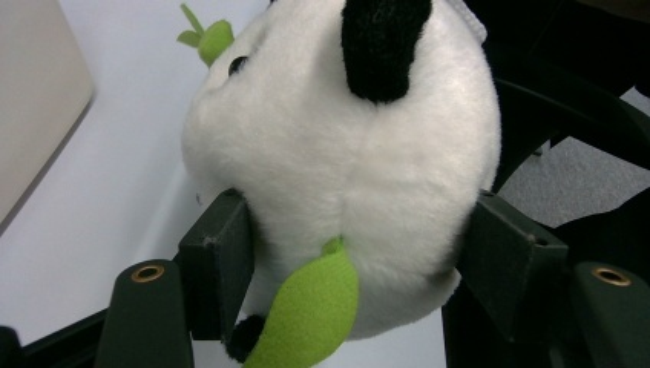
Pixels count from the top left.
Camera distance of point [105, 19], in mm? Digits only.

344

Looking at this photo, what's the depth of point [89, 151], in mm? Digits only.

262

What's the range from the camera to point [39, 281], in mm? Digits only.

209

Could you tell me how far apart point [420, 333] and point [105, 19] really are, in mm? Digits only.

421

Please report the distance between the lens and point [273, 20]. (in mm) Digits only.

97

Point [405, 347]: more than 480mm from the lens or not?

no

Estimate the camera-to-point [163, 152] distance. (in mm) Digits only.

274

